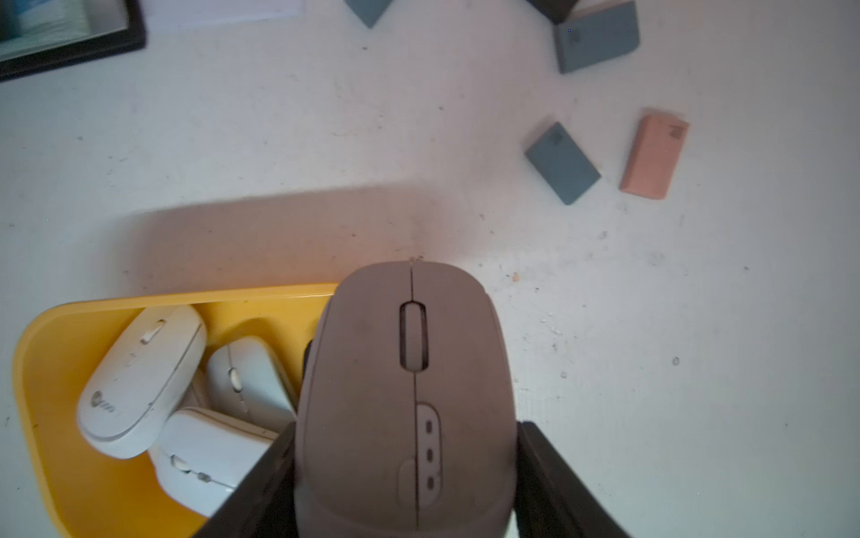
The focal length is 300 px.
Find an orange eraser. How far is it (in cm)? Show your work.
Pixel: (661, 135)
Edge pixels: (633, 148), (676, 163)
Apparent size = √((676 − 633)² + (163 − 148)²) = 46 px
Physical size ≈ 3.0 cm
Distance from the camera = focal length × physical size / apparent size = 300 × 3.0 / 46 = 19.6 cm
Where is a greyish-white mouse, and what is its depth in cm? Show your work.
Pixel: (407, 423)
Edge pixels: (301, 399), (513, 399)
Apparent size = 513 − 301 = 212 px
Physical size ≈ 5.6 cm
Distance from the camera = focal length × physical size / apparent size = 300 × 5.6 / 212 = 7.9 cm
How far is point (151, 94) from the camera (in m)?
0.216
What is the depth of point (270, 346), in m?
0.233
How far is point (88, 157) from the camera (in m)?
0.224
